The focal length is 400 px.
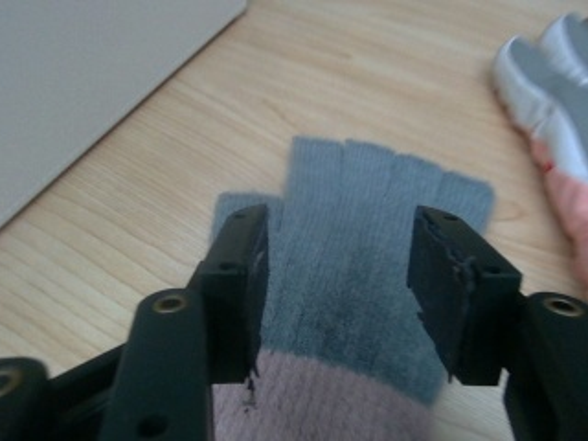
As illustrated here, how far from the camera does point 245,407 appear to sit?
0.343 ft

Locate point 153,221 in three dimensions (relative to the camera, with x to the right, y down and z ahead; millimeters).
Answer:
(-62, 0, 177)

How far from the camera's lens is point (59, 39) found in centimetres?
15.8

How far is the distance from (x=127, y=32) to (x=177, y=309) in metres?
0.165

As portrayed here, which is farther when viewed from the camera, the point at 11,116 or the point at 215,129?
the point at 215,129

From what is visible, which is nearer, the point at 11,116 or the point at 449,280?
the point at 449,280

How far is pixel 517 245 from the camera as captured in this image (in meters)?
0.170

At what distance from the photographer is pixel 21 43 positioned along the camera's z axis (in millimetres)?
146

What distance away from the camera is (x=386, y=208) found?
0.169 metres

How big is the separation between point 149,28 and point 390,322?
175 mm

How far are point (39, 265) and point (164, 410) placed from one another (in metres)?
0.149

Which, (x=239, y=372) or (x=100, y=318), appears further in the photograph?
(x=100, y=318)

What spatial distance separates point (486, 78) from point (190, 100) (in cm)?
16.8

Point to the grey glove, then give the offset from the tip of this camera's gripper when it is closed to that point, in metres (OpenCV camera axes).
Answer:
(362, 252), offset (0.017, 0.006, 0.045)

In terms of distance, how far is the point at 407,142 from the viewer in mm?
201

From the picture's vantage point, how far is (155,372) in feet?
0.175

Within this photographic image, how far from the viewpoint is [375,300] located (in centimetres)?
14.6

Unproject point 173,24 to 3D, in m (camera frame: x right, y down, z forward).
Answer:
(-0.062, -0.102, 0.207)
